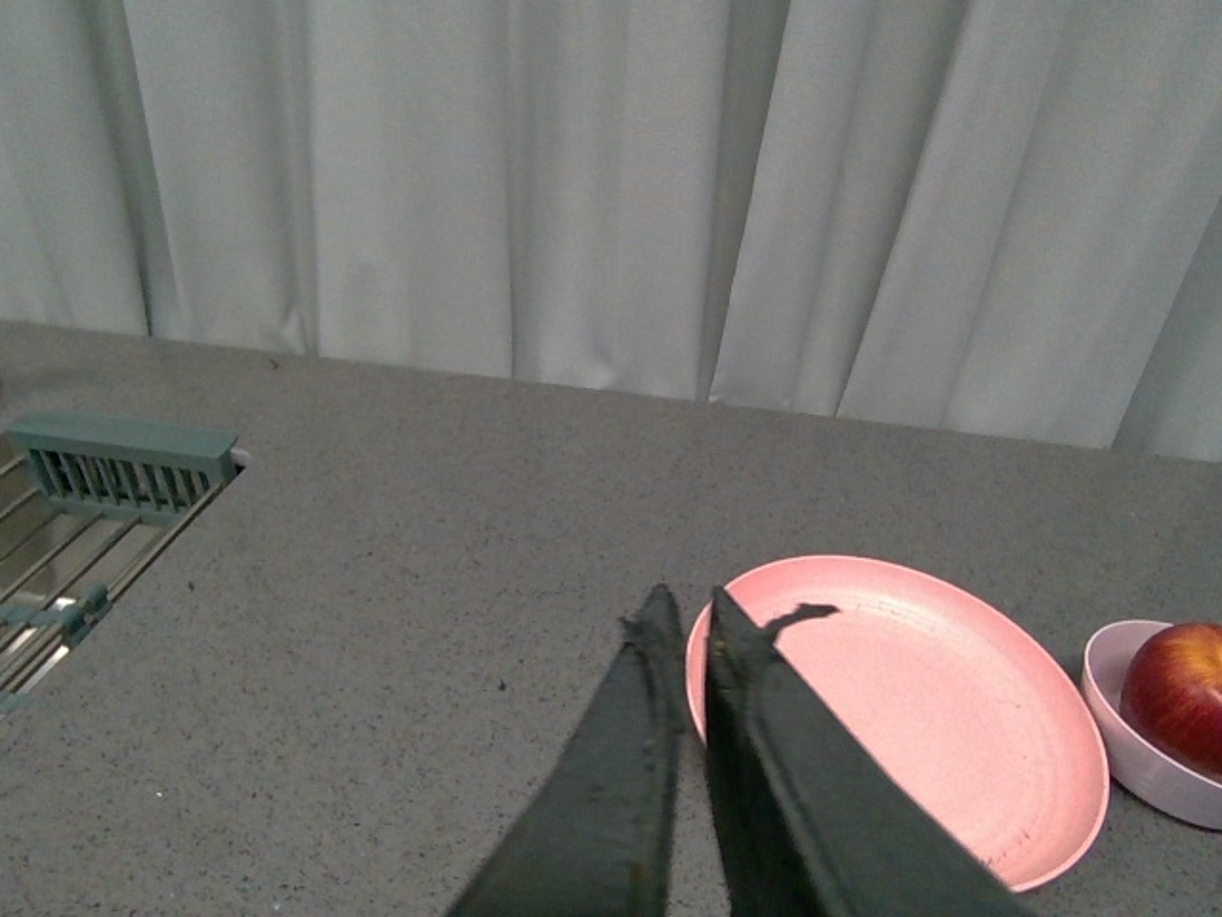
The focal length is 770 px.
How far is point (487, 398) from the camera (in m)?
0.744
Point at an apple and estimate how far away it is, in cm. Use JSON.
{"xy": [1173, 679], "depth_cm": 40.3}
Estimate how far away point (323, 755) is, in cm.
40.6
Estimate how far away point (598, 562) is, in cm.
55.0
